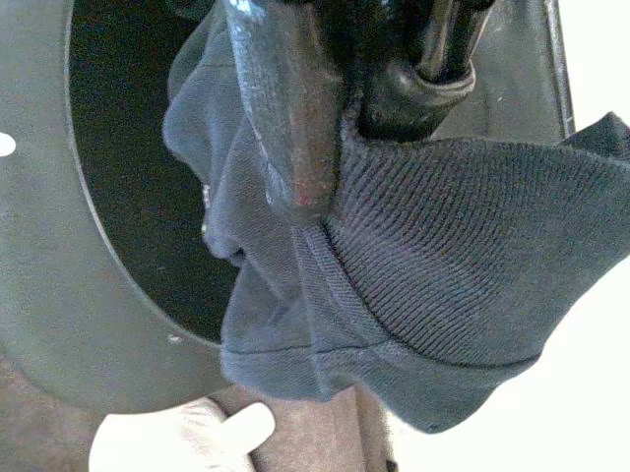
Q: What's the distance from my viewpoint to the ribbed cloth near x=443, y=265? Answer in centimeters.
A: Around 8 cm.
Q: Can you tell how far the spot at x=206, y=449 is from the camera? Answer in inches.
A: 21 in or so.
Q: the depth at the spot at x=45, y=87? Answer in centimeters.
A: Around 29 cm.
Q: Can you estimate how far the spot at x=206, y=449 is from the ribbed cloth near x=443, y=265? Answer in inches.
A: Somewhere around 22 in.
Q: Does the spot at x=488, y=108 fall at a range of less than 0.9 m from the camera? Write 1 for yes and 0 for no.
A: 1
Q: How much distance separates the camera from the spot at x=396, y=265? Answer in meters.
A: Maybe 0.08 m.
